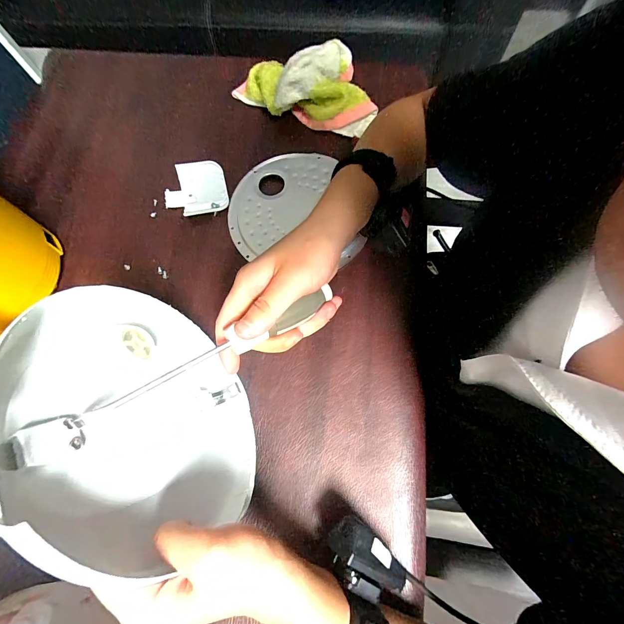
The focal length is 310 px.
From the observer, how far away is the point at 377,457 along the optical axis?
0.315 metres

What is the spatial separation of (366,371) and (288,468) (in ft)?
0.426

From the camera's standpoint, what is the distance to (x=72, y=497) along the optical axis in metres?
0.178

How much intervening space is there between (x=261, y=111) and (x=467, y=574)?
0.691m

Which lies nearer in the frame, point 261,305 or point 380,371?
point 261,305

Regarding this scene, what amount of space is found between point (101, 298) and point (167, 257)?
0.173 m

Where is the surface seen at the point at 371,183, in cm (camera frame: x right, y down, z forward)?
(5.2, -11.3, 27.7)

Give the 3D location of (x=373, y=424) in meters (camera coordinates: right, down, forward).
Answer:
(0.065, 0.119, 0.323)

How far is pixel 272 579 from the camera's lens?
0.196 meters

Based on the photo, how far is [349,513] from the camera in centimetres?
30.0

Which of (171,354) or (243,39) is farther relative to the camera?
(243,39)

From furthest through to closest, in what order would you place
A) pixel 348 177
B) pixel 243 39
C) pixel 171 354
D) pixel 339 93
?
1. pixel 243 39
2. pixel 339 93
3. pixel 171 354
4. pixel 348 177

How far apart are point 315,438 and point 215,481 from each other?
10.5 centimetres

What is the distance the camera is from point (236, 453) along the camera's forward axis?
0.290 meters

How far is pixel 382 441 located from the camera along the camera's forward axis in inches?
12.51

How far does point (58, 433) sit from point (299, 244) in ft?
0.610

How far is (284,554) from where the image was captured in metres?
0.210

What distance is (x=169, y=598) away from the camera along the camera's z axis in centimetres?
17.0

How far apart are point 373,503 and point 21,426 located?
0.944 feet

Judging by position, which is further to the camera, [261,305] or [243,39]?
[243,39]

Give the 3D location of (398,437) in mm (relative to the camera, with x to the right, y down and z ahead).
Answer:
(89, 130, 318)

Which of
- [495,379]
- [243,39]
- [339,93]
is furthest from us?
[243,39]

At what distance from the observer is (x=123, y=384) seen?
8.86 inches
